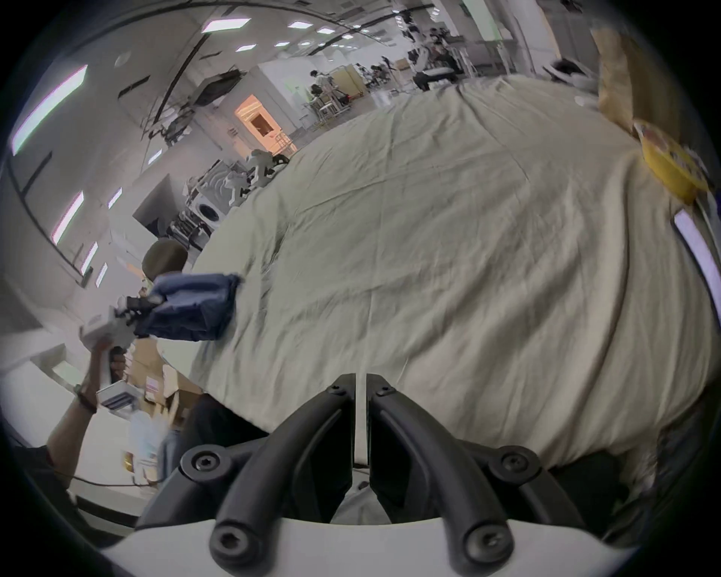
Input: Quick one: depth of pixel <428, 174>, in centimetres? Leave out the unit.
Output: 27.5
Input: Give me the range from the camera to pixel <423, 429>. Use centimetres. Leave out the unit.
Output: 6.1
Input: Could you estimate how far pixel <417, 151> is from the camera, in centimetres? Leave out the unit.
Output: 33.1
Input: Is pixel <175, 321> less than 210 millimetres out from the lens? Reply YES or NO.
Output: NO.
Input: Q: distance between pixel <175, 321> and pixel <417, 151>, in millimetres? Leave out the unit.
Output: 536
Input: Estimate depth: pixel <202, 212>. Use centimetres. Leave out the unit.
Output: 223.5
